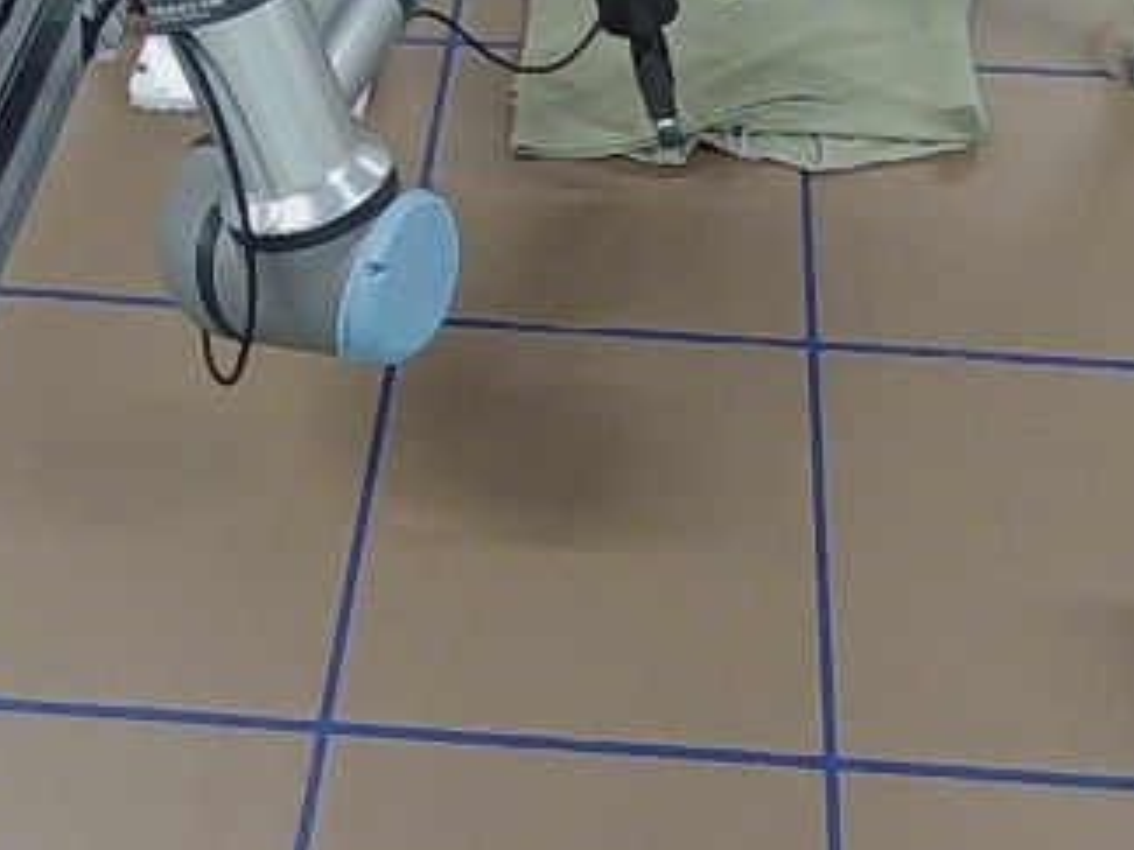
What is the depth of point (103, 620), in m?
1.07
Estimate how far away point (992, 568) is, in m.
1.10
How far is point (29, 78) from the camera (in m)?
2.58
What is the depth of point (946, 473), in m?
1.16
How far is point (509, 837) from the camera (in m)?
0.97
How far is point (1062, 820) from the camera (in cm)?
98.4
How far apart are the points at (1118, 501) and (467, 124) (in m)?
0.76
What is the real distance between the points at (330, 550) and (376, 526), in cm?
4.4
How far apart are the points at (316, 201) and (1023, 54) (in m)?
0.99
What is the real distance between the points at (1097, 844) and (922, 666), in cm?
17.9
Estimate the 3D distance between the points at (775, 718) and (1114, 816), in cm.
26.2
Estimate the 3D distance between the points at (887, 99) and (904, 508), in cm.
50.8
